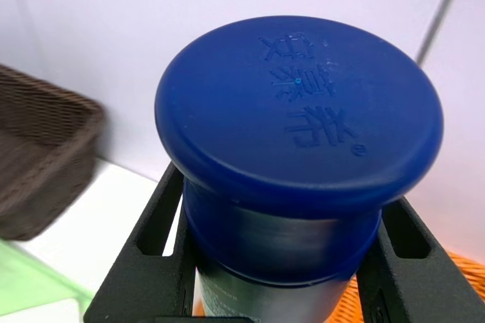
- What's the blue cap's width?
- 5.1 cm.
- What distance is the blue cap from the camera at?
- 6.2 cm.
